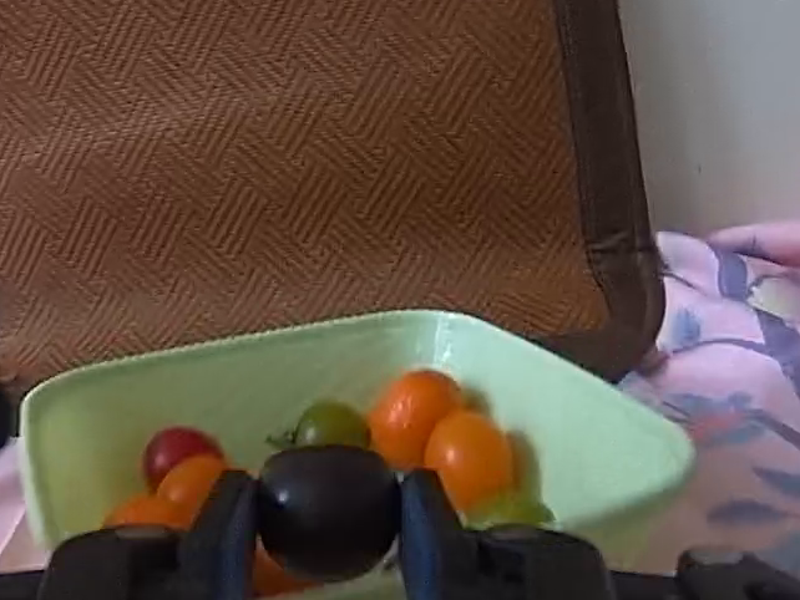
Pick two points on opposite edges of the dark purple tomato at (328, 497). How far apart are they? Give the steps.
Physical size ≈ 2.1 cm
Endpoints: (328, 446), (328, 581)
Size in pixels = 581 − 446 = 135 px
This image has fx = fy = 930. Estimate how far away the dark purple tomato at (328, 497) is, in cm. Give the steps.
Distance from the camera = focal length × physical size / size in pixels = 930 × 2.1 / 135 = 14.5 cm
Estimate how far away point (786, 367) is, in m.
0.383
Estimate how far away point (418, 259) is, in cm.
47.1
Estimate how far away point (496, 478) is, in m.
0.293
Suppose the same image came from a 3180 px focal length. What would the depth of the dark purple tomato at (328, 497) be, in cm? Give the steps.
Distance from the camera = focal length × physical size / size in pixels = 3180 × 2.1 / 135 = 49.5 cm
